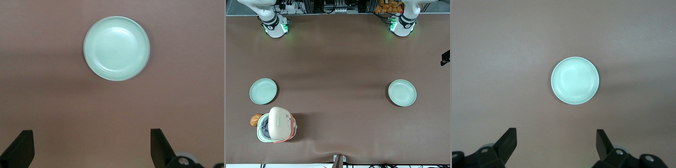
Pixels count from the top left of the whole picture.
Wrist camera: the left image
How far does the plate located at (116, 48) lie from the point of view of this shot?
about 0.630 meters
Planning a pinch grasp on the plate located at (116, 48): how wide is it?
about 0.211 meters
